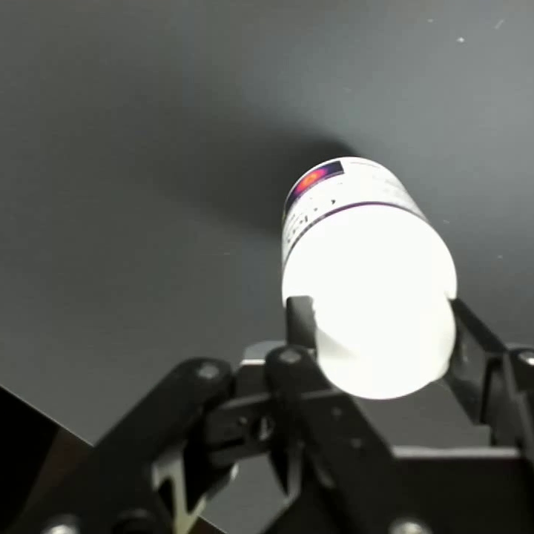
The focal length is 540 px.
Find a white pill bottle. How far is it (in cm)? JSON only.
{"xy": [368, 258], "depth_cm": 15.7}
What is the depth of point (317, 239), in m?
0.166
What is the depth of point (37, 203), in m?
0.266
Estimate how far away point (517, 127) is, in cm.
25.4
